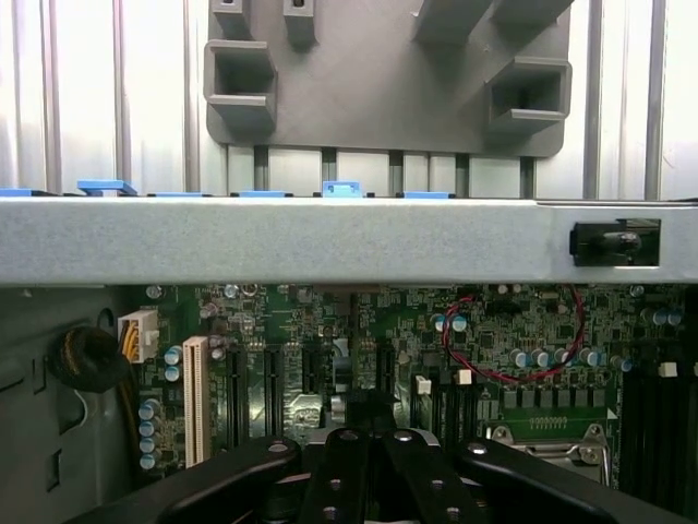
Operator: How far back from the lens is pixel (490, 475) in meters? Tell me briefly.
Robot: 0.095 m.
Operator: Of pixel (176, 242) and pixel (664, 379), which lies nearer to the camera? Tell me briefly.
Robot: Should be pixel (176, 242).
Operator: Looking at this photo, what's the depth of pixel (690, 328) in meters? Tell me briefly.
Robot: 0.245 m or so.
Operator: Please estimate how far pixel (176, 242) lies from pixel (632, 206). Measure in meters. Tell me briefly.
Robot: About 0.093 m, straight-line.
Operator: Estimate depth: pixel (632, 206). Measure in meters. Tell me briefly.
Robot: 0.089 m from the camera.
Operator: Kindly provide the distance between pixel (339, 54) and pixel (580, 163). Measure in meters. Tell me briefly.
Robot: ~0.159 m
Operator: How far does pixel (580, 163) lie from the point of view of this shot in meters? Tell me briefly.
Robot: 0.261 m.
